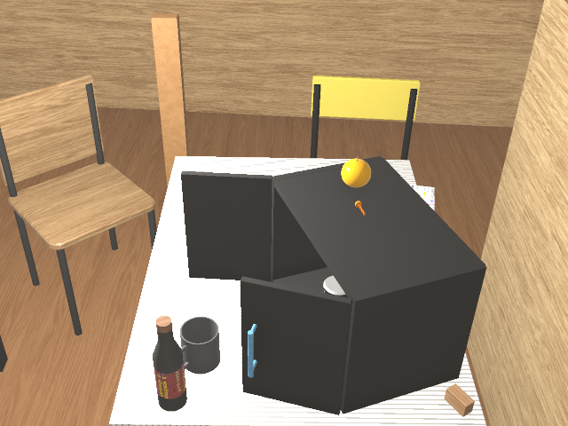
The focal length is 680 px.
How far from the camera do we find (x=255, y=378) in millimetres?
1412

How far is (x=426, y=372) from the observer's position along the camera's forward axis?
143.6 centimetres

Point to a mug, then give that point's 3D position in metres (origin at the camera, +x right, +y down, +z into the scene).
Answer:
(203, 352), at (-0.172, 0.299, 1.453)

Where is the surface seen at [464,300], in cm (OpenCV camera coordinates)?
(35.7, 17.3, 134.3)

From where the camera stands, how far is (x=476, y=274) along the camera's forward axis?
4.299ft

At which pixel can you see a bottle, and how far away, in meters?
[169, 367], 1.331 meters

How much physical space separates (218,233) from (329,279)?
302 millimetres

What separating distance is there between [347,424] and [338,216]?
16.91 inches

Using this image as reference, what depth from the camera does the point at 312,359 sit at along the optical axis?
1.33 metres

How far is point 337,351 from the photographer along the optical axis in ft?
4.26

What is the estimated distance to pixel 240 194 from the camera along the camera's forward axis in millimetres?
1584

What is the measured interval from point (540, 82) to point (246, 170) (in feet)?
3.02

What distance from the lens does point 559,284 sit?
1.81 metres

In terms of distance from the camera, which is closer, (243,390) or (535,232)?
(243,390)

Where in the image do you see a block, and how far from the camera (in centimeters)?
(459, 400), 140.4 centimeters

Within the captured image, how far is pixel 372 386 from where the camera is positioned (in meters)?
1.39

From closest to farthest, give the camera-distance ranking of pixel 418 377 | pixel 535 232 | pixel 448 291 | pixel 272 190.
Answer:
1. pixel 448 291
2. pixel 418 377
3. pixel 272 190
4. pixel 535 232

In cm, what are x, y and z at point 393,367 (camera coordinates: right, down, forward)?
(22.3, 31.6, 138.4)

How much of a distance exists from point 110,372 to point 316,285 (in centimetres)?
117.1

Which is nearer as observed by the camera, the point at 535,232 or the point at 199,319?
the point at 199,319
